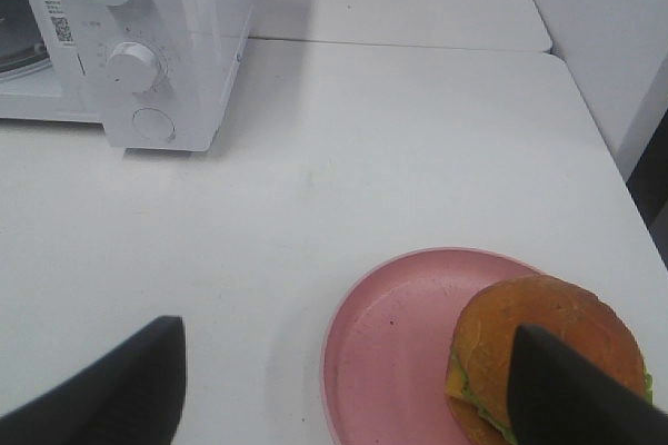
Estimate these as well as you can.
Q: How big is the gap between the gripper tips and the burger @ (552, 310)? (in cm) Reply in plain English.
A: That's about 21.0 centimeters.
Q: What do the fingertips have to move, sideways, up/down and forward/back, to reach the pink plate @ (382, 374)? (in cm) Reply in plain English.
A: That's 2.3 centimeters right, 15.8 centimeters down and 20.5 centimeters forward.
